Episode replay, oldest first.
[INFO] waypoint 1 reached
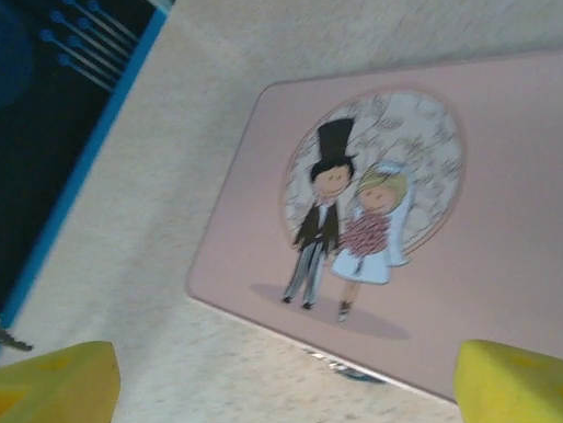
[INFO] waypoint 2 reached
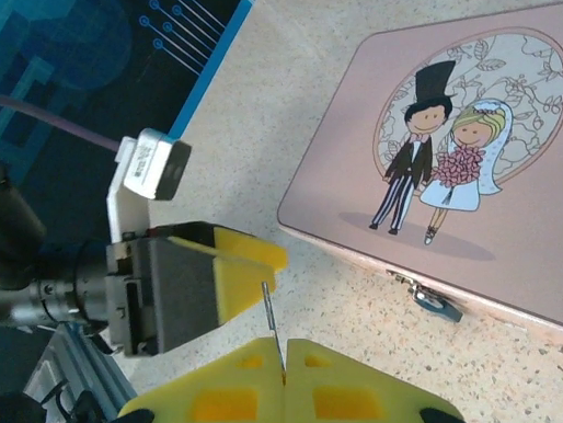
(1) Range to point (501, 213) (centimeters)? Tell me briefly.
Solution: I'd say 21.2 centimeters.
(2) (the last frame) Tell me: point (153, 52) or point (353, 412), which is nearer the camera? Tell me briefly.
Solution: Looks like point (353, 412).
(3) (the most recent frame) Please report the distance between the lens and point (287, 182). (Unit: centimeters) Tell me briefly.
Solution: That's 48.3 centimeters.
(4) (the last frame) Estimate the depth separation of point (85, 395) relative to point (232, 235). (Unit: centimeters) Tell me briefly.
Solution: I'd say 23.2 centimeters.
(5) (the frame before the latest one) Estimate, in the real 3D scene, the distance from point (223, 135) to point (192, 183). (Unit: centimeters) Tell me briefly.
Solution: approx 6.8 centimeters
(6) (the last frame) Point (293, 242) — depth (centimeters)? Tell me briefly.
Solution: The depth is 43.5 centimeters.
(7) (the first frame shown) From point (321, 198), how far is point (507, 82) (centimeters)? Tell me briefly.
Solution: roughly 11.7 centimeters
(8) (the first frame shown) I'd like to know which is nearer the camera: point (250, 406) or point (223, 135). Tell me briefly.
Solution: Point (250, 406) sits closer.
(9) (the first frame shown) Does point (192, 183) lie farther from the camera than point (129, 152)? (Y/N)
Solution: N
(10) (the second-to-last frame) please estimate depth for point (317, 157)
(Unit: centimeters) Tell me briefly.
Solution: It's about 27.7 centimeters away.
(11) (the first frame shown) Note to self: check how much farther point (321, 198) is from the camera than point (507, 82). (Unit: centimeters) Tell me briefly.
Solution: 4.5 centimeters farther.
